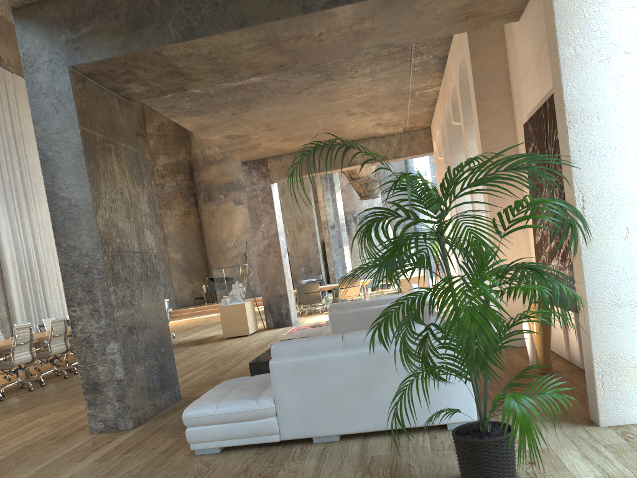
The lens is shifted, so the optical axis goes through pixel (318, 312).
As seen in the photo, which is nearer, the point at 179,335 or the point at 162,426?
the point at 162,426

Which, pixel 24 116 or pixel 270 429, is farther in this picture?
pixel 24 116

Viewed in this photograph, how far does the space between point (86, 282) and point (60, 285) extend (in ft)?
47.7

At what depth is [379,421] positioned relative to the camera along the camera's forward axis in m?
3.72

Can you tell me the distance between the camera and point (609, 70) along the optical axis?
10.2 ft

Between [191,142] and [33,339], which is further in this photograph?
[191,142]

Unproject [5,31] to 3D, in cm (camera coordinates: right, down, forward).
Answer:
(-989, -890, 1730)

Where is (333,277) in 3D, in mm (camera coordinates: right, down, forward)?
(515, -1206, 18485)

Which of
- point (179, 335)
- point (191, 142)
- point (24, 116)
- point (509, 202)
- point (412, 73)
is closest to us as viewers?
point (509, 202)

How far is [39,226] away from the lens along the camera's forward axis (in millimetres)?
17350

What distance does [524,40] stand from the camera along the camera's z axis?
16.9ft

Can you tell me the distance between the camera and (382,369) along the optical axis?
3.68m

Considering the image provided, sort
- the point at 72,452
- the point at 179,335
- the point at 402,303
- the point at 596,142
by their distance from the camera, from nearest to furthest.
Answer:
the point at 402,303 → the point at 596,142 → the point at 72,452 → the point at 179,335

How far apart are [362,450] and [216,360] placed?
565 centimetres

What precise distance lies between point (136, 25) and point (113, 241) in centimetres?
188

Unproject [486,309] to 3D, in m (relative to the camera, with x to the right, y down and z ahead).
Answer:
(0.68, -0.01, 2.23)

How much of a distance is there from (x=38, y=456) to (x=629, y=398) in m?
4.45

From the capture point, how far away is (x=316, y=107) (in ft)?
29.7

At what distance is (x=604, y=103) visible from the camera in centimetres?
313

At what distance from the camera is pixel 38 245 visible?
17.1 metres

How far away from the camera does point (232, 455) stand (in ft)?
12.6

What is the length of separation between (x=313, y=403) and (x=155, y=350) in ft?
8.26

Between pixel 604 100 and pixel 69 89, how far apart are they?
13.9 feet
